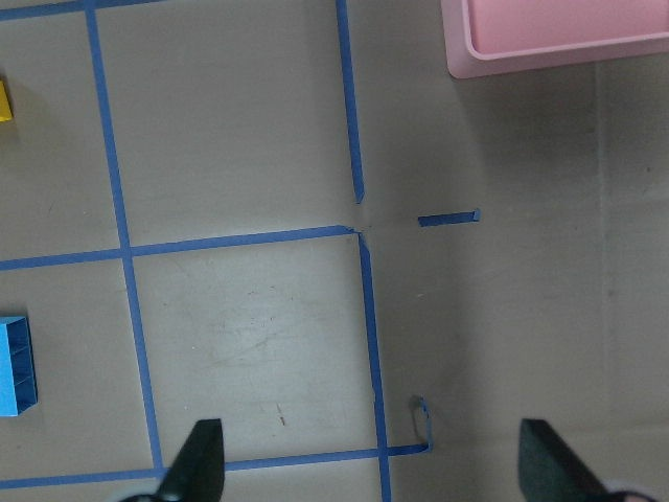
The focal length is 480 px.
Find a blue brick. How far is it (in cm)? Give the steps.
Position in the image: (17, 366)
Opposite edges: (18, 315), (18, 415)
Size in the image = 415 - 315 = 100 px
True size ≈ 10.0 cm
Depth = focal length * true size / size in the image = 480 * 10.0 / 100 = 48.0 cm
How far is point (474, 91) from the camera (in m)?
0.470
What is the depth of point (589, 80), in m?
0.467
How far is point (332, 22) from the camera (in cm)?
46.4
